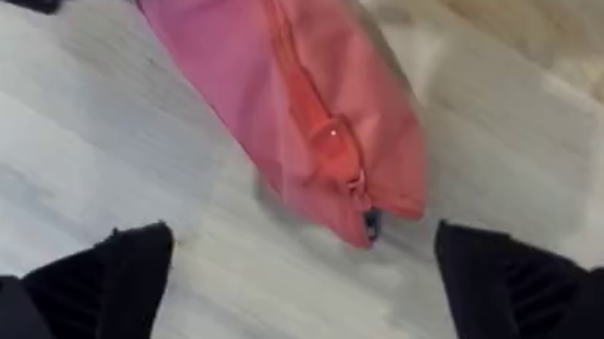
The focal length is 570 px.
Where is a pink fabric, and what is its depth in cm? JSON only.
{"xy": [264, 36], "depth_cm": 26.0}
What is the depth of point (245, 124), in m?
0.286
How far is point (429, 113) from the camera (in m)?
0.338
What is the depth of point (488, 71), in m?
0.326
